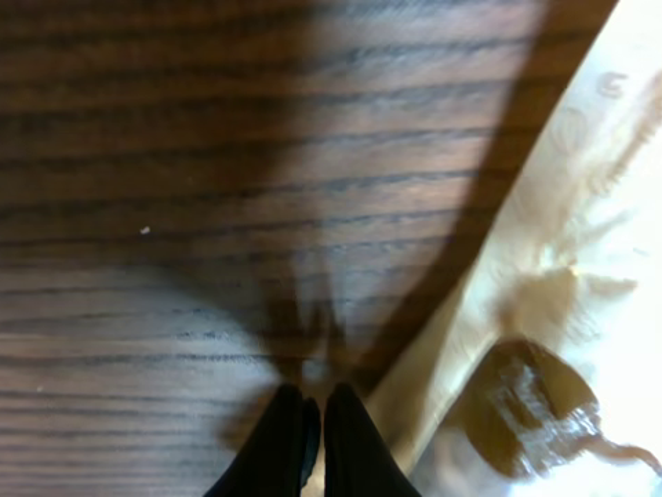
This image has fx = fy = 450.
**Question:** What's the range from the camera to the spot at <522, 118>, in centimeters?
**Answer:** 7.8cm

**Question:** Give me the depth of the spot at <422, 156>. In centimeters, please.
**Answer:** 7.9cm

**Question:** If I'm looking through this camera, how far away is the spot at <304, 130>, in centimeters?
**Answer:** 7.4cm

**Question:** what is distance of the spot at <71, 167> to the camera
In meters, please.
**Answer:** 0.072m

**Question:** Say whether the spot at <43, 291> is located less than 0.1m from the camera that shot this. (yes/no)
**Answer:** Yes

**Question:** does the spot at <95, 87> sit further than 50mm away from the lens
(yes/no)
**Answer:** Yes

